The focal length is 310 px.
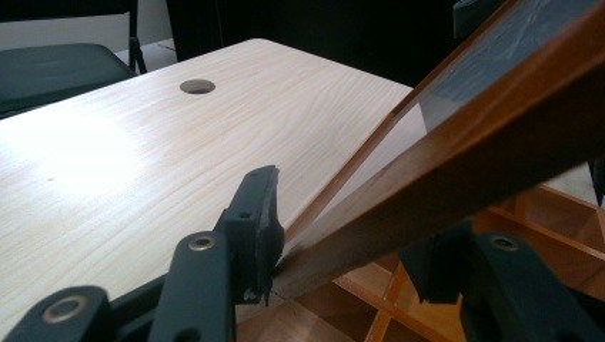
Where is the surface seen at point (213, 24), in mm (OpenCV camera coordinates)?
(-388, -644, 1358)

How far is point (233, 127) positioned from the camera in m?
0.380

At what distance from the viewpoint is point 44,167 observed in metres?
0.292

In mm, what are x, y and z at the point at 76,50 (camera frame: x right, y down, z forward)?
(-744, -398, 1014)

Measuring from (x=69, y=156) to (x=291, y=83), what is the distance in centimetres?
31.2

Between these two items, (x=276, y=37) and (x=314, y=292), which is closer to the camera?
(x=314, y=292)

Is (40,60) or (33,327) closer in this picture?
(33,327)

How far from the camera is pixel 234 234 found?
73mm

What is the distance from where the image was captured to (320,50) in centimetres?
115.2

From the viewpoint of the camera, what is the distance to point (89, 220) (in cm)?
25.2

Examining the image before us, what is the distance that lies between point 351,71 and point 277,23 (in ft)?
2.609

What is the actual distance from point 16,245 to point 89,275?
0.065 m

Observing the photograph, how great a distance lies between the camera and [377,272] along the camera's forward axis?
247 mm

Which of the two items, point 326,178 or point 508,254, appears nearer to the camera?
point 508,254

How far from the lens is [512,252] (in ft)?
0.204

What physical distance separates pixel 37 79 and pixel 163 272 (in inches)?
37.08

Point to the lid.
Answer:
(457, 150)

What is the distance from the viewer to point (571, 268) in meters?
0.225
